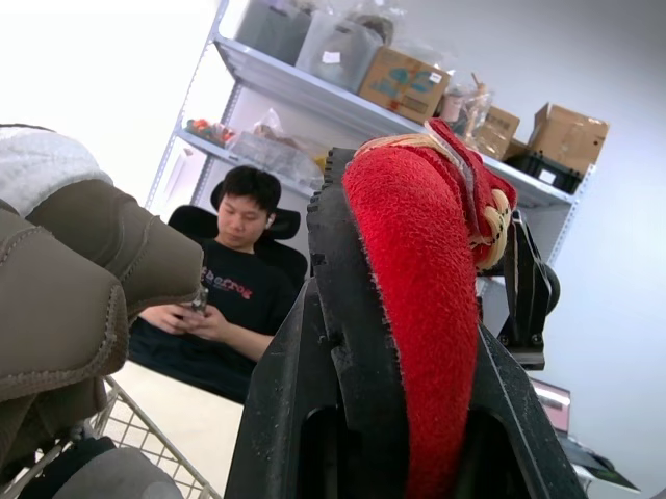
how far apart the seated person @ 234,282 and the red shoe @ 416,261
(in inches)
About 44.8 in.
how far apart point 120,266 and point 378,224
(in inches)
About 5.5 in.
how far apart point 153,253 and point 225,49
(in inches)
About 62.4 in.
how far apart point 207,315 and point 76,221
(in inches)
About 33.3 in.
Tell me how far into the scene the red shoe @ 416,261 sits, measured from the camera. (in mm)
About 58 mm.
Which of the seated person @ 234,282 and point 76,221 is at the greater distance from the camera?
The seated person @ 234,282.
